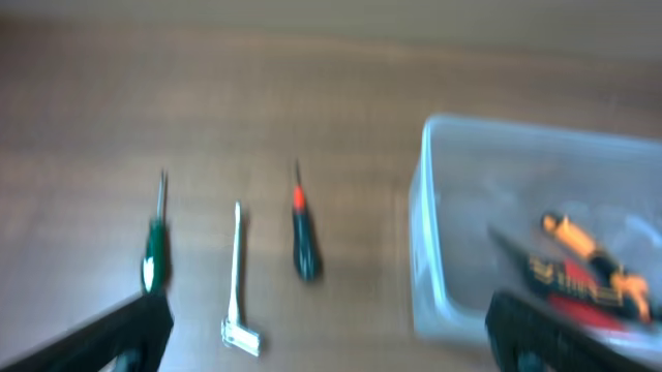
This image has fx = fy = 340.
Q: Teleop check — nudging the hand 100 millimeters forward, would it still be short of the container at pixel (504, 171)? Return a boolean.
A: true
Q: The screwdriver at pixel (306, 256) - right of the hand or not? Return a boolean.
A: false
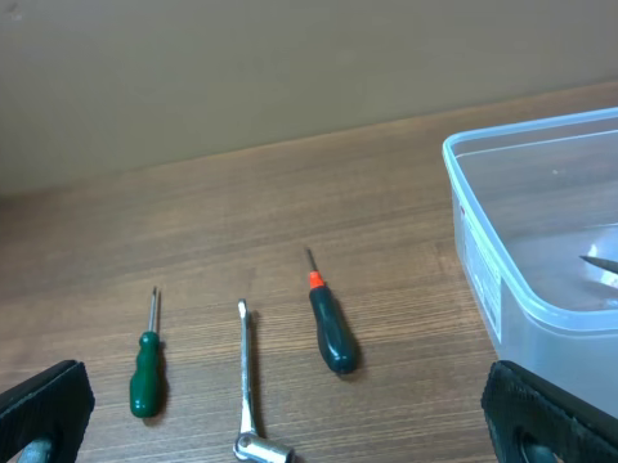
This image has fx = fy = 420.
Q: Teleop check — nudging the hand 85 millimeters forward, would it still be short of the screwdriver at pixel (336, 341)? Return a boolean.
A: true
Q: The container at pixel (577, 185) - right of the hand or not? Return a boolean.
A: true
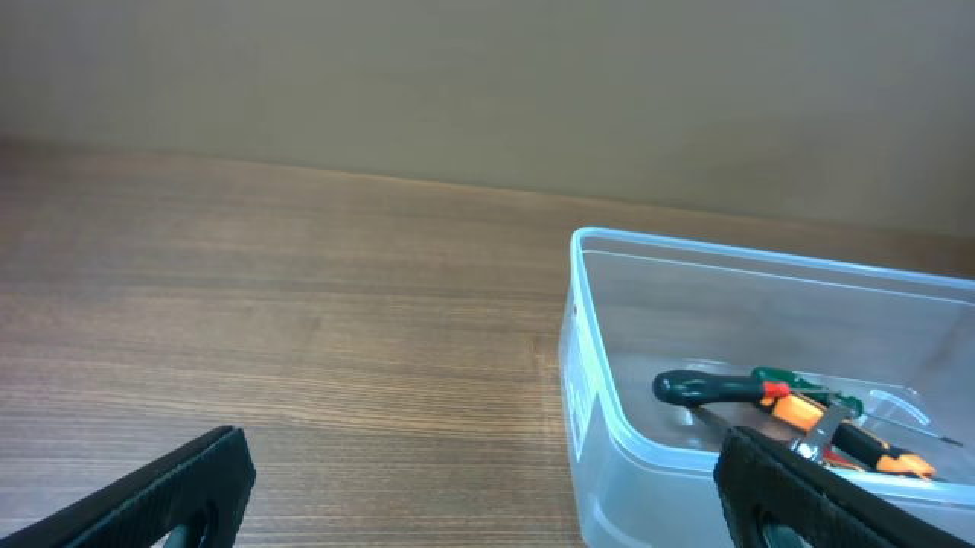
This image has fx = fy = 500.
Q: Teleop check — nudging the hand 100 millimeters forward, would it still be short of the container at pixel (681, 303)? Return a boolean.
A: true
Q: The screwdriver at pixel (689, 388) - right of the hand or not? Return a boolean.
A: true
